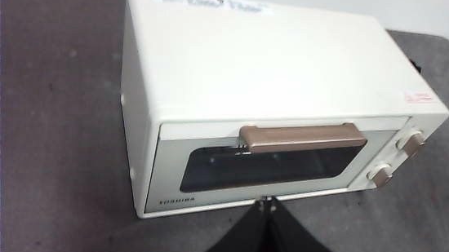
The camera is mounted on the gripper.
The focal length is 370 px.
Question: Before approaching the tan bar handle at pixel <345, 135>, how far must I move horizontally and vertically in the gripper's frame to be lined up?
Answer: right: 80 millimetres, then down: 64 millimetres

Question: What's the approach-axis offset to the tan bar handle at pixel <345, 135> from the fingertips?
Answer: 251 millimetres

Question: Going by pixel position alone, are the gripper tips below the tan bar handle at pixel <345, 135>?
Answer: yes

